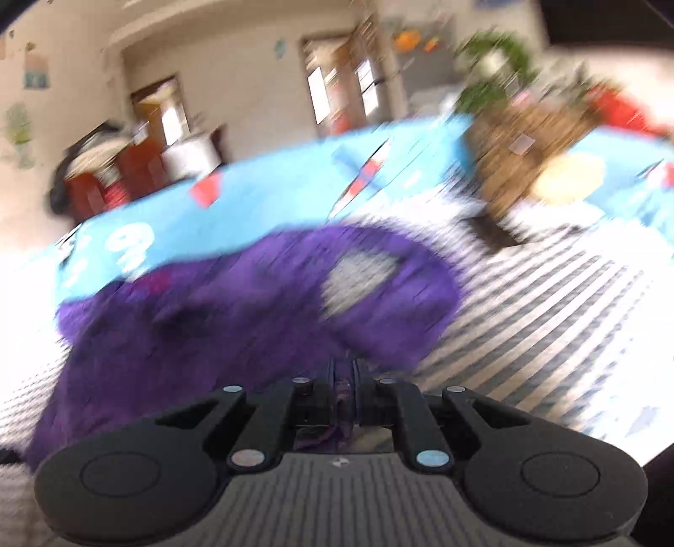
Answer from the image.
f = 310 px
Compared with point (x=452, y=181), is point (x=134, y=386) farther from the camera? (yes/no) No.
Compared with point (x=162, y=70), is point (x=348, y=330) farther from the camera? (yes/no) No.
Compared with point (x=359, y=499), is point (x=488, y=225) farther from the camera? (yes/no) Yes.
